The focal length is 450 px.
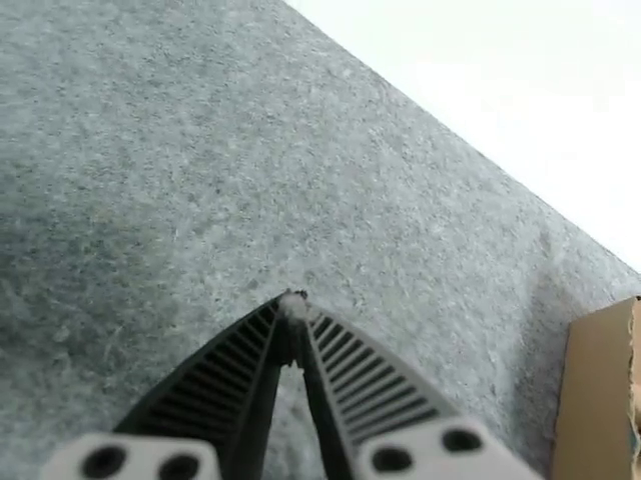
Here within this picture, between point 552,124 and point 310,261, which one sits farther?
point 552,124

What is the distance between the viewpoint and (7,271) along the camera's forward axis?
0.584 ft

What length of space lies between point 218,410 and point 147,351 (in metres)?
0.11

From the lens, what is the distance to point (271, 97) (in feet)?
0.99

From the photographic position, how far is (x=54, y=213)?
19.8 cm

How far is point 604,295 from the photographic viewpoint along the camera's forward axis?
0.38m

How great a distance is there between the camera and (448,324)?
278mm

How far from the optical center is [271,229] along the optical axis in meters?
0.25

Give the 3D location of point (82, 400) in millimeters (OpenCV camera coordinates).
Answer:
(-88, 59, 167)

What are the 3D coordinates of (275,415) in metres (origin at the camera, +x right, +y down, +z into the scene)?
(-0.019, 0.077, 0.199)

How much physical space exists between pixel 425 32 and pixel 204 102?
188 millimetres

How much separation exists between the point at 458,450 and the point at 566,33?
34.2cm

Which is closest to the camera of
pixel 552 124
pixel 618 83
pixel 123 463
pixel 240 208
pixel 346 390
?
pixel 123 463

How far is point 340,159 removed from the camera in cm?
30.5

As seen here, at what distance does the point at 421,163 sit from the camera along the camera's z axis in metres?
0.35

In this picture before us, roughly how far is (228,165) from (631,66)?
293mm

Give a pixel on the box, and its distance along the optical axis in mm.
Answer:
[601,401], 260 mm

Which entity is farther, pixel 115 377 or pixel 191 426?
pixel 115 377
